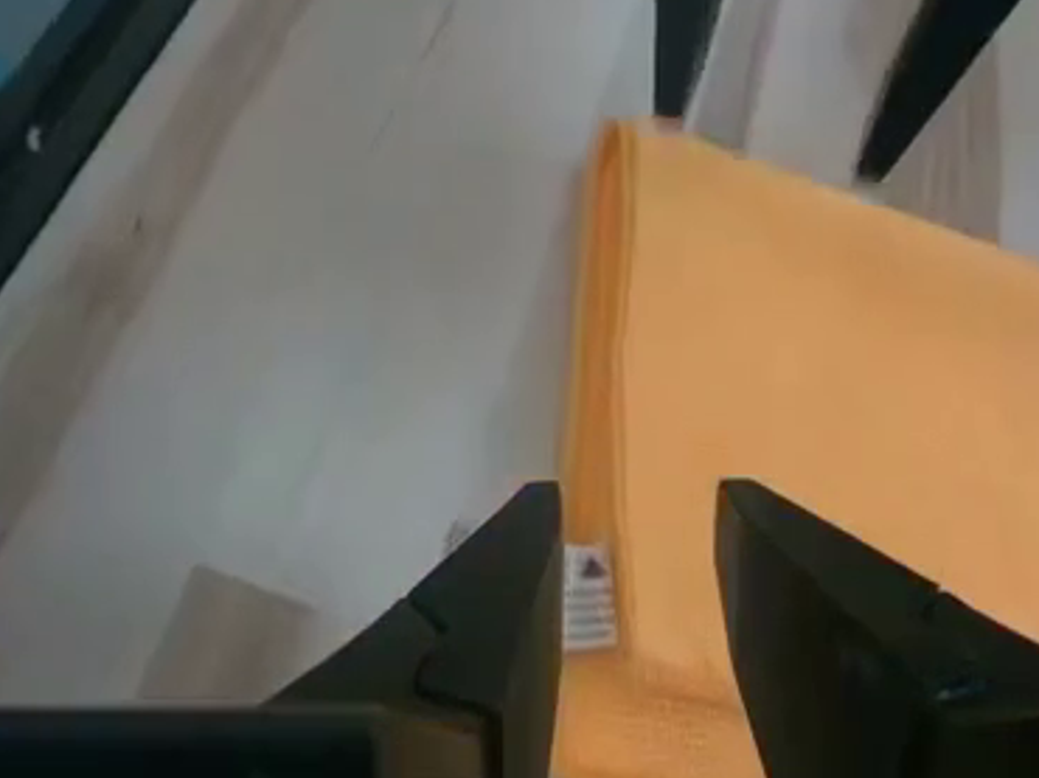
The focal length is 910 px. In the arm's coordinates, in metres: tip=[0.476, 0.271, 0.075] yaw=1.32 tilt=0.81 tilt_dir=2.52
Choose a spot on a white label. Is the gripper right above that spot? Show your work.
White label: pixel (585, 591)
Where the gripper would land: (453, 596)
Gap right in the image ~ 0.029 m
Gap up in the image ~ 0.002 m
Image right, in the arm's axes = (cos(yaw), sin(yaw)) = (cos(1.32), sin(1.32)) = (0.248, 0.969)
Image up, in the arm's axes = (-sin(yaw), cos(yaw)) = (-0.969, 0.248)
Move = gap right * image right + gap up * image up = 0.029 * (0.248, 0.969) + 0.002 * (-0.969, 0.248) = (0.005, 0.029) m
Target = tip + move = (0.476, 0.271) + (0.005, 0.029) = (0.481, 0.300) m
Distance to move = sqrt(0.005**2 + 0.029**2) = 0.029 m
Lined up (within 0.02 m)? 0.029 >= 0.02, so no
